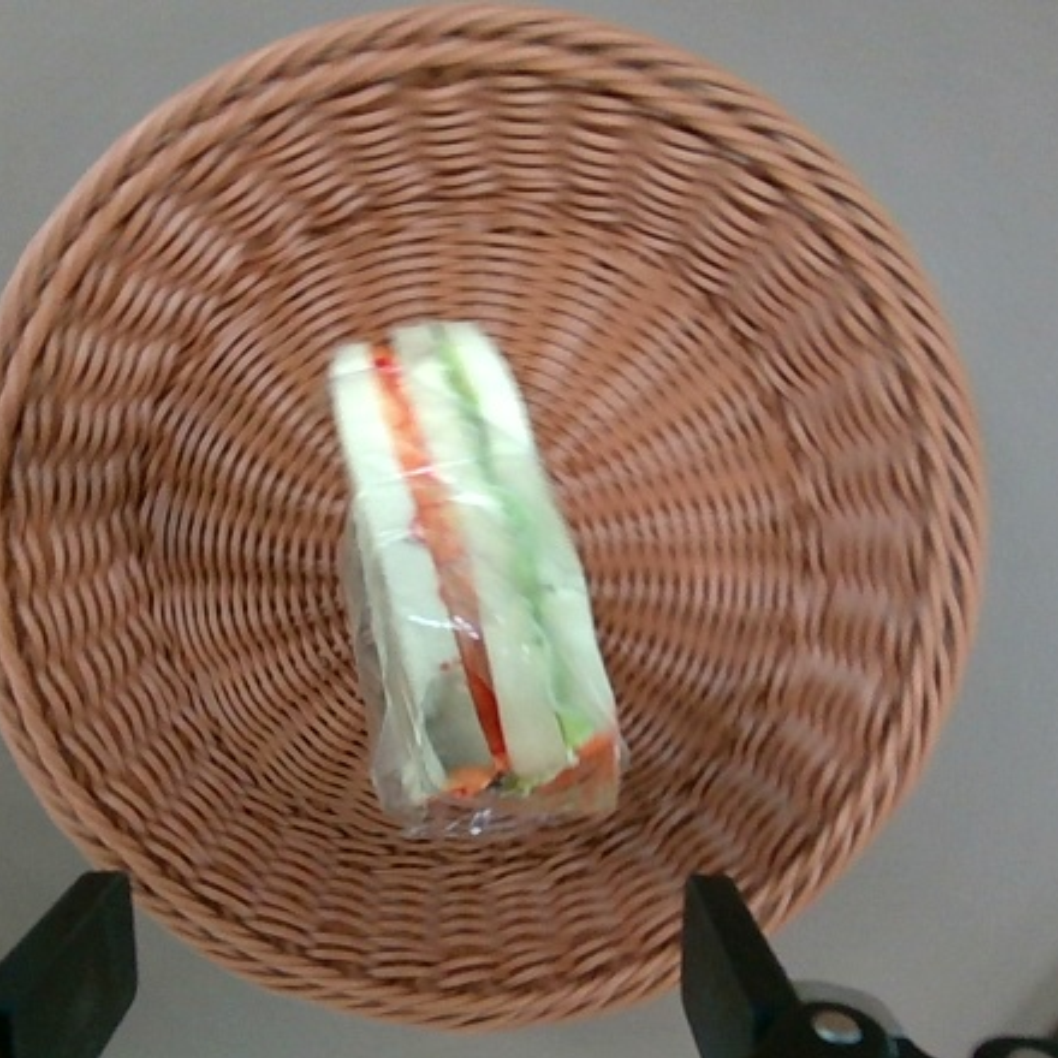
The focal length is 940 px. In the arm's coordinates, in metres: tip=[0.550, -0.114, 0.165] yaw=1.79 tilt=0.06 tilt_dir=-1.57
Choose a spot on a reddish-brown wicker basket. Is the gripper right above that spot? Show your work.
Reddish-brown wicker basket: pixel (722, 330)
Where the gripper would land: (439, 802)
Offset right in the image ≈ 0.079 m
Offset up in the image ≈ 0.111 m
Image right, in the arm's axes = (cos(yaw), sin(yaw)) = (cos(1.79), sin(1.79)) = (-0.217, 0.976)
Image up, in the arm's axes = (-sin(yaw), cos(yaw)) = (-0.976, -0.217)
Move = offset right × image right + offset up × image up = 0.079 × (-0.217, 0.976) + 0.111 × (-0.976, -0.217) = (-0.125, 0.053) m
New position = tip + move = (0.550, -0.114) + (-0.125, 0.053) = (0.425, -0.061) m
Distance to move = √((-0.125)² + 0.053²) = 0.136 m
Lined up (within 0.02 m)? 0.136 ≥ 0.02, so no
